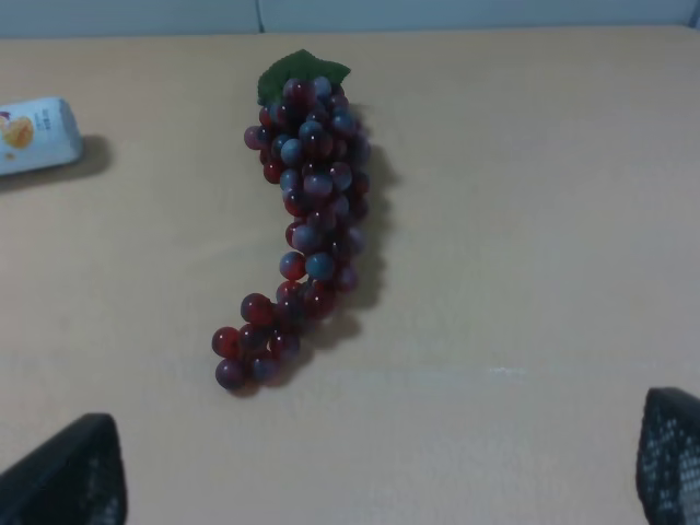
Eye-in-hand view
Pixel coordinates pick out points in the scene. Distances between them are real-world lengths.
point-to-point distance point (202, 417)–point (24, 79):
409 mm
farther object (point (24, 79) | point (82, 509)):
point (24, 79)
point (202, 417) z distance from camera:
385 mm
point (465, 18) depth:
642 mm
point (229, 68) camera range:
619 mm
